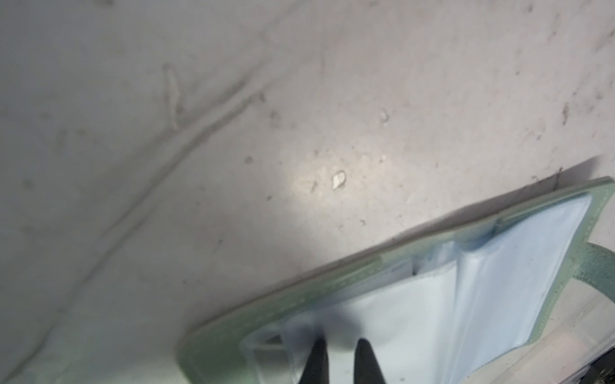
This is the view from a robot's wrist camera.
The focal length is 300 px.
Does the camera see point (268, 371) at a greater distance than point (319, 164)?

yep

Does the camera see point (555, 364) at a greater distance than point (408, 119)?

yep

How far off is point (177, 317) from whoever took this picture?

Approximately 7.7 centimeters.

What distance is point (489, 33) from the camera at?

Approximately 6.2 centimeters.

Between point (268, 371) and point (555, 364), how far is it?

roughly 27.9 centimeters

